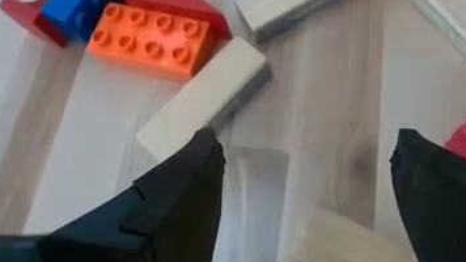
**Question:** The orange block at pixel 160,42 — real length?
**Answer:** 6.6 centimeters

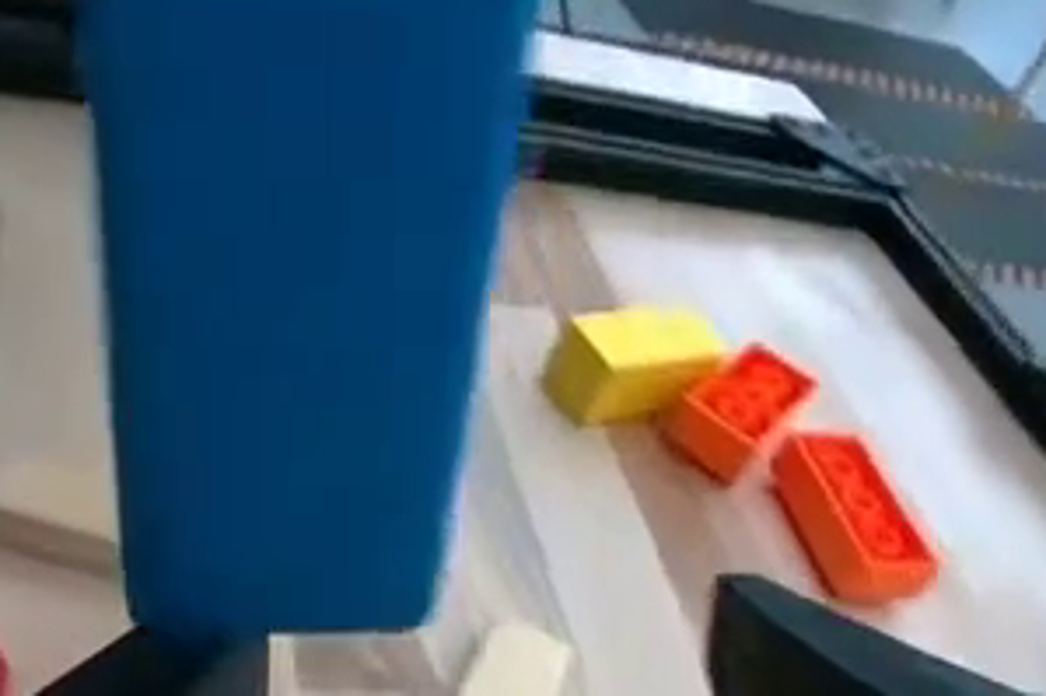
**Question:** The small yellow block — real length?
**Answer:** 6.7 centimeters

